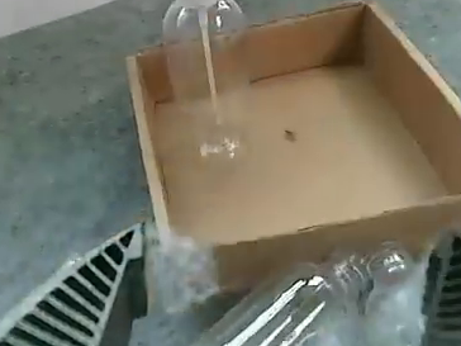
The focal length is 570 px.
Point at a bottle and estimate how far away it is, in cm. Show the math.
Pixel: (205, 23)
Opposite edges: (163, 31), (244, 27)
Size in pixels = √((244 − 163)² + (31 − 27)²) = 81 px
Real size ≈ 4.0 cm
Depth = focal length × real size ÷ size in pixels = 570 × 4.0 ÷ 81 = 28.1 cm
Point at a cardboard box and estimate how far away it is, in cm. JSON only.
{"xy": [385, 159], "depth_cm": 31.0}
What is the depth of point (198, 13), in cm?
26.5
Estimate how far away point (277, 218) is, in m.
0.29
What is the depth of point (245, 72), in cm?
30.3
